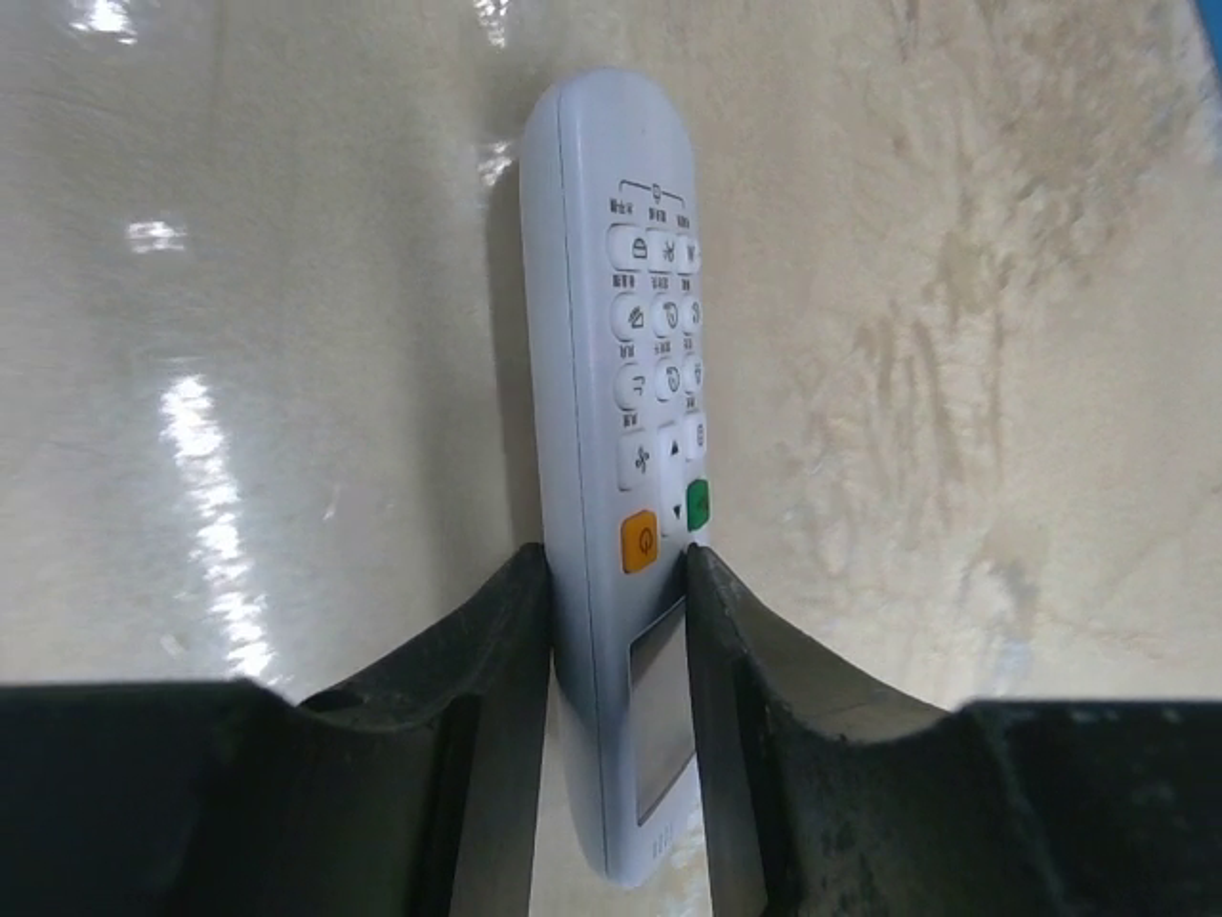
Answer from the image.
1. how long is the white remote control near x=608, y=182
approximately 14.0 centimeters
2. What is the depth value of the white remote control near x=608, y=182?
approximately 11.9 centimeters
